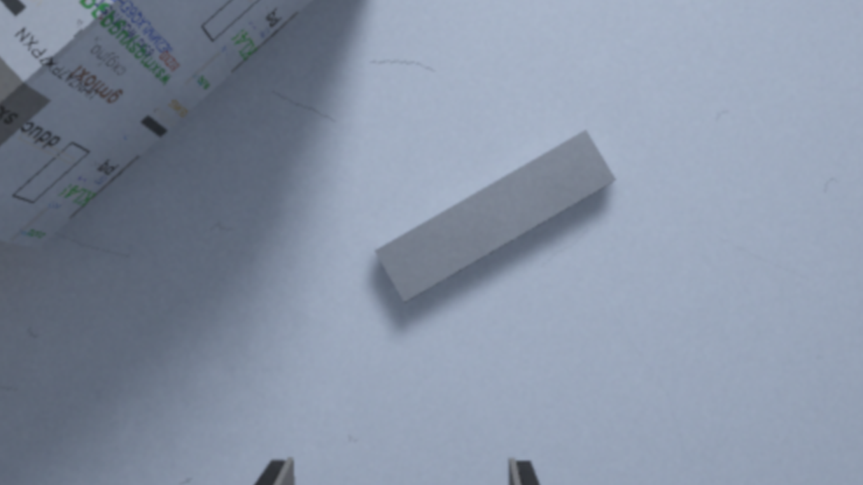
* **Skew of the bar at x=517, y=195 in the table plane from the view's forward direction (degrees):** 57 deg
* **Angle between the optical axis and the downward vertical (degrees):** 8 deg
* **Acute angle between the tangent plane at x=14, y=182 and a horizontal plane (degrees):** 90 deg
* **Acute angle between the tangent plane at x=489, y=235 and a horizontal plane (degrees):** 0 deg
